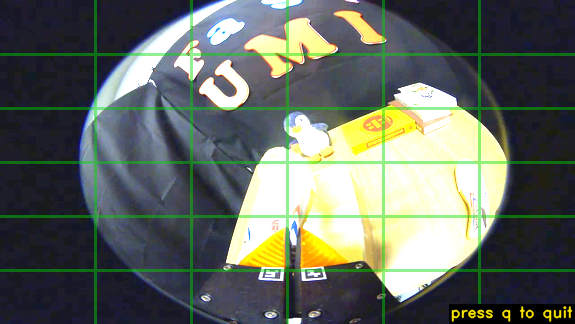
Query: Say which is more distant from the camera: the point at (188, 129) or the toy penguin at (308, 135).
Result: The point at (188, 129) is more distant.
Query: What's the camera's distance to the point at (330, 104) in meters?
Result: Estimated at 0.664 metres.
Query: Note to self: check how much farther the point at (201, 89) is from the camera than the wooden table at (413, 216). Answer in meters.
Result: About 0.439 metres.
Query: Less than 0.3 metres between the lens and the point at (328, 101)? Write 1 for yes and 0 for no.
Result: 0
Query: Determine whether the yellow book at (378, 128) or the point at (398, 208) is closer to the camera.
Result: The point at (398, 208).
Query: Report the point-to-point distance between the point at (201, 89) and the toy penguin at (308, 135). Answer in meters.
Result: About 0.775 metres.
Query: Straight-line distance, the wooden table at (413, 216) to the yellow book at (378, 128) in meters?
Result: Around 0.363 metres, point to point.
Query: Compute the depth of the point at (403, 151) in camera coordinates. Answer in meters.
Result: Estimated at 0.365 metres.
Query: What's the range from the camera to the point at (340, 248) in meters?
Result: That's 0.284 metres.
